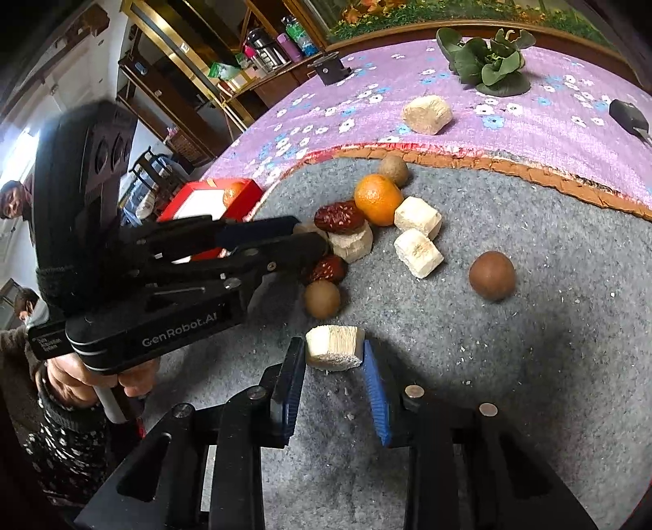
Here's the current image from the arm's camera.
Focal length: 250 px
- I need to know which of the point at column 431, row 115 and the point at column 461, row 179 is farther from the camera.
- The point at column 431, row 115 is farther.
- Is the point at column 264, row 71 more remote from the camera than the point at column 195, row 381? Write 1 for yes and 0 for no.
- 1
- dist the point at column 517, row 272 to the point at column 431, row 115?
- Looks like 152 millimeters.
- How do the point at column 282, row 97 and the point at column 310, row 381 compare, which is closer to the camera?
- Closer: the point at column 310, row 381
- How far from the camera would you say the point at column 517, row 272 is?
- 106 millimeters.
